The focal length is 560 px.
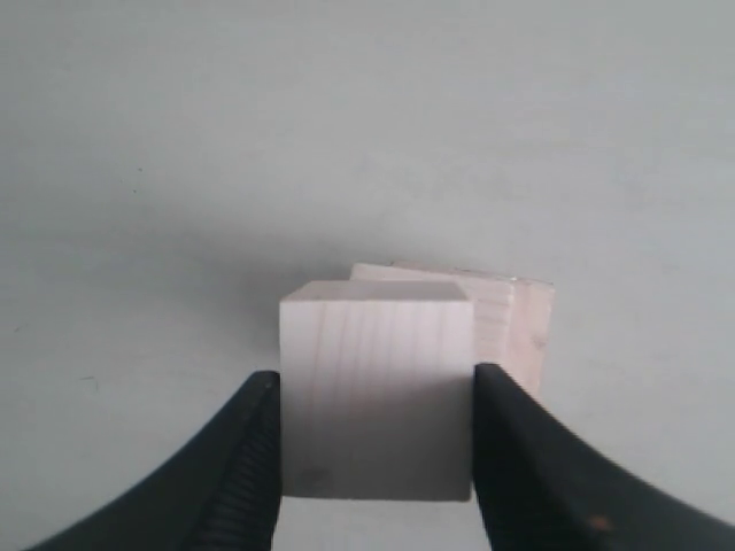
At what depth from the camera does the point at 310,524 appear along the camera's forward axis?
14.21 inches

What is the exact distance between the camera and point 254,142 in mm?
393

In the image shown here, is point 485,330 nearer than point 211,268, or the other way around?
point 485,330

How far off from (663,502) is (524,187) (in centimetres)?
29.6

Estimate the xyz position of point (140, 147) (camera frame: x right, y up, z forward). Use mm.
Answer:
(-163, 77, 413)

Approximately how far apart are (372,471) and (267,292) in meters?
0.281

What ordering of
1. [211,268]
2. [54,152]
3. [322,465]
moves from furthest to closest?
[54,152], [211,268], [322,465]

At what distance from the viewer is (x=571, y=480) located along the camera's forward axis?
0.073 metres

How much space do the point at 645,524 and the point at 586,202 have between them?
301 millimetres

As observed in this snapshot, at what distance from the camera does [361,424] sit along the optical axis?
11.0cm

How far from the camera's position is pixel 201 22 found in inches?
16.11

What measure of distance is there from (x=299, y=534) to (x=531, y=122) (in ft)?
1.016

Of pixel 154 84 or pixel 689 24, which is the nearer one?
pixel 689 24

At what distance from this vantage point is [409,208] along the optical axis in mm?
364

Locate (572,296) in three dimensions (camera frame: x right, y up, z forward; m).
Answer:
(0.123, -0.026, 0.338)

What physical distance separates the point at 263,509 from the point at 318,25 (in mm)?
370

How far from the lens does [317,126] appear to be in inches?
15.08

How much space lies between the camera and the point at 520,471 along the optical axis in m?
0.077

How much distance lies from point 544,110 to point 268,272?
0.675 feet

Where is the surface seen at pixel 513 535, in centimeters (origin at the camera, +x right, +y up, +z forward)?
(1.6, -3.1, 6.2)

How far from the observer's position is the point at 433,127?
0.365m

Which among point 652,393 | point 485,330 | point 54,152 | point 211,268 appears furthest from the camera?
point 54,152

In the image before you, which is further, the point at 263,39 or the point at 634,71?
the point at 263,39
